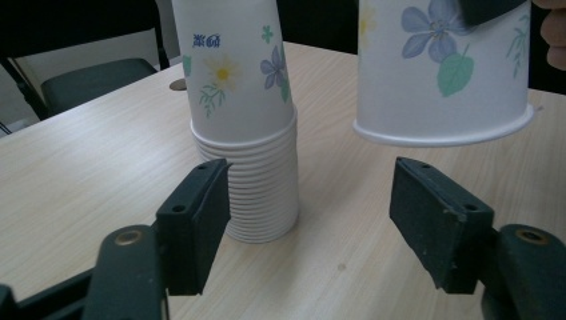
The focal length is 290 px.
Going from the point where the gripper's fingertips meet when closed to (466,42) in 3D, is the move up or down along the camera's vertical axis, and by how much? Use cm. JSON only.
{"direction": "up", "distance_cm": 5.0}

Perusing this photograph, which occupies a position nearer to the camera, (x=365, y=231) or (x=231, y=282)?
(x=231, y=282)

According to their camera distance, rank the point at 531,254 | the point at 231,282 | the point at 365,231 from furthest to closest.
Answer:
the point at 365,231
the point at 231,282
the point at 531,254

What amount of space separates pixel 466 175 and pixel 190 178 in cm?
29.0

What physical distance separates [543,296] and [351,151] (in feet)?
0.92

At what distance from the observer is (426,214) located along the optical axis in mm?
82

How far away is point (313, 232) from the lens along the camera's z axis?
244mm

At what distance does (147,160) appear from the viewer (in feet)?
1.08

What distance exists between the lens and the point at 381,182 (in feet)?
0.94

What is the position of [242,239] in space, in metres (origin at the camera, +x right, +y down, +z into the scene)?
(-0.034, 0.065, 0.238)

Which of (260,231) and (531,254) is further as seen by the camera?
(260,231)

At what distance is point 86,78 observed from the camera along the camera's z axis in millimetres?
1097

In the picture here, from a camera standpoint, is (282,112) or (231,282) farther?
(231,282)

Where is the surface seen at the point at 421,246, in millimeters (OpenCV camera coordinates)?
(41, 25, 86)

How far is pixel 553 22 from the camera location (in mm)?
171

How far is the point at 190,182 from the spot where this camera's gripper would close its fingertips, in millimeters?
46

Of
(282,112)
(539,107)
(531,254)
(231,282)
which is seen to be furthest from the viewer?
(539,107)

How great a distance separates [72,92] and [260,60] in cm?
113.7

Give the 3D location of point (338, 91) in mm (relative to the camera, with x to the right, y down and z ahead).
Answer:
(83, -104, 435)

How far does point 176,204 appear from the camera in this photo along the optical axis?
7.5 cm

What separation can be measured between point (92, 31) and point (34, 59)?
22.70 inches

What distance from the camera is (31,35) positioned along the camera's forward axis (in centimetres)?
78.8

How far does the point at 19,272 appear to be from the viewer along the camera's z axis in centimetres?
23.1

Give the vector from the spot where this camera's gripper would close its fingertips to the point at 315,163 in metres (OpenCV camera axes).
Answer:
(0.025, -0.004, 0.199)

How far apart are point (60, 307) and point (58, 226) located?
26.2 centimetres

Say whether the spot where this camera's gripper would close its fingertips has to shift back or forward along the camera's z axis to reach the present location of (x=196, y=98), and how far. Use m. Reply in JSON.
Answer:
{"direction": "forward", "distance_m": 0.053}

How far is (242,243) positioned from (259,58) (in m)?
0.15
